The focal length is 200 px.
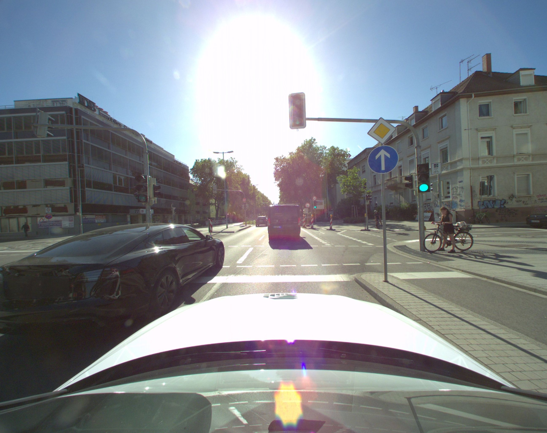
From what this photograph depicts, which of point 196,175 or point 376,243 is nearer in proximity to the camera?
point 376,243

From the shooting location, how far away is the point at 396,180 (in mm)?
27549

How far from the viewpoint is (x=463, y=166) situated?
18903 millimetres

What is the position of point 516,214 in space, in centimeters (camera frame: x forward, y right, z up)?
(1847, 2153, 9)

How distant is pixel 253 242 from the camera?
11641mm

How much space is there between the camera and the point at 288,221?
12156 millimetres

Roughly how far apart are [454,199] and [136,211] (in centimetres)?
4523

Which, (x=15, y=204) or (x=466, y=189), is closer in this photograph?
(x=466, y=189)

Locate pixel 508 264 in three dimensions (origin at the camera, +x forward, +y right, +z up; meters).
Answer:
(5.52, 6.25, -1.31)

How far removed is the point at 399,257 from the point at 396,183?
26868 millimetres

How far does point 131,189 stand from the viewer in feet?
123

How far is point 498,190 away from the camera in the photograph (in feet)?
61.1

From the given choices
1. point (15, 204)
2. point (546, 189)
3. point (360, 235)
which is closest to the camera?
point (360, 235)

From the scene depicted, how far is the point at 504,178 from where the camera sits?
18571 mm

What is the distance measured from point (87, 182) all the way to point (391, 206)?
44405mm

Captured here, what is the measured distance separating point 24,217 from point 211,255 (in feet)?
128

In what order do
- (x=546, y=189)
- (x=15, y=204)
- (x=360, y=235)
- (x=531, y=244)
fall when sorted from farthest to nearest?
1. (x=15, y=204)
2. (x=546, y=189)
3. (x=360, y=235)
4. (x=531, y=244)

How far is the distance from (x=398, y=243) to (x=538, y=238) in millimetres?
6627

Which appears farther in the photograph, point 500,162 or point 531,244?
point 500,162

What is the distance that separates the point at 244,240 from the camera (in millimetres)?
12874

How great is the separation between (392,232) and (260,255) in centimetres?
1174

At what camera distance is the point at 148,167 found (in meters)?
8.75

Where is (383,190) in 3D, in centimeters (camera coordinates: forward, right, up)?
(3347, 1745, 403)
